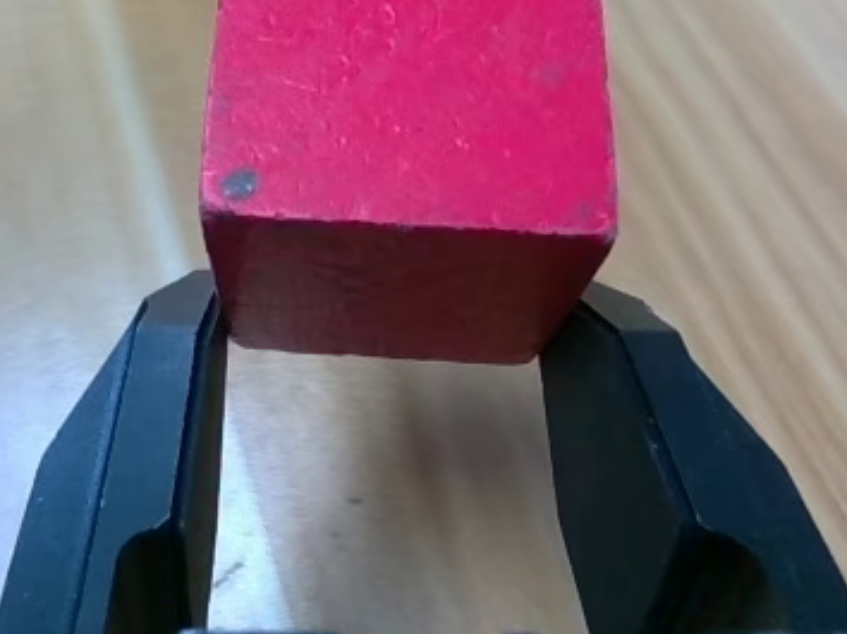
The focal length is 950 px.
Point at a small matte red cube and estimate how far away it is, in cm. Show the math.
Pixel: (412, 163)
Edges: (206, 123), (610, 139)
Apparent size = √((610 − 206)² + (139 − 123)²) = 404 px
True size ≈ 4.0 cm
Distance = focal length × true size / apparent size = 950 × 4.0 / 404 = 9.4 cm
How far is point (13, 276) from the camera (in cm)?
21.0
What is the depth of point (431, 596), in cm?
17.3
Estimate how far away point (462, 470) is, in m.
0.18
